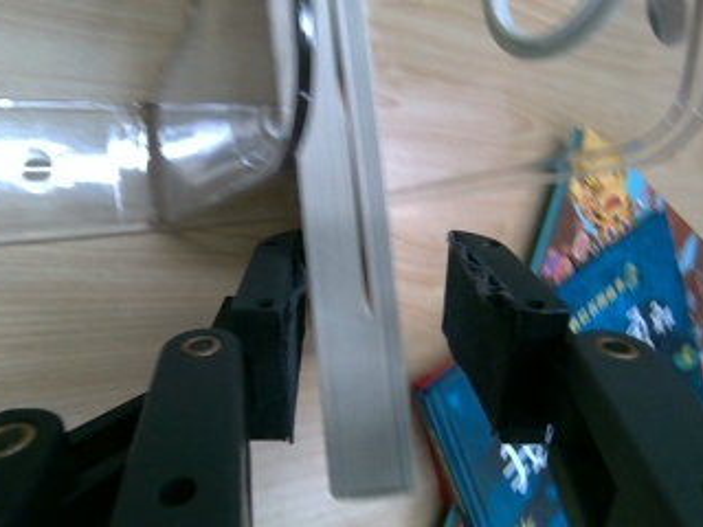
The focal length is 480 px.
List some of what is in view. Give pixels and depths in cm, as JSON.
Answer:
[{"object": "thin upright white-edged book", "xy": [354, 273], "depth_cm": 7.9}]

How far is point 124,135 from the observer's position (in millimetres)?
172

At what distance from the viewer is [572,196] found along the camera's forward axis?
274mm

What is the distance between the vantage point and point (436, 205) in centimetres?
25.0

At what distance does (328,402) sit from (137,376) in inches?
4.69

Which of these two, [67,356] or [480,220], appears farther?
[480,220]

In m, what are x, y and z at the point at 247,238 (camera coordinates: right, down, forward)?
(-0.044, -0.011, 0.197)

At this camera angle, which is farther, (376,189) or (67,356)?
(67,356)

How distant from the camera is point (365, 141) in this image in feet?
0.29

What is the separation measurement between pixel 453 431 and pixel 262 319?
17.0cm

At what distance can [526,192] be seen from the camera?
28.5 cm

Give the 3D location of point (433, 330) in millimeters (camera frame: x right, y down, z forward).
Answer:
(42, 35, 250)

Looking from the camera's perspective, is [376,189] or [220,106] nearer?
[376,189]

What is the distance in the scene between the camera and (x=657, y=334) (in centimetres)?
30.7

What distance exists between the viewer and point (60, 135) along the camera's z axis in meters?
0.16

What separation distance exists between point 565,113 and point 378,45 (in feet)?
0.46

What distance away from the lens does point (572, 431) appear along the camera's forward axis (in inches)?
2.93

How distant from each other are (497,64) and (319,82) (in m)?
0.23
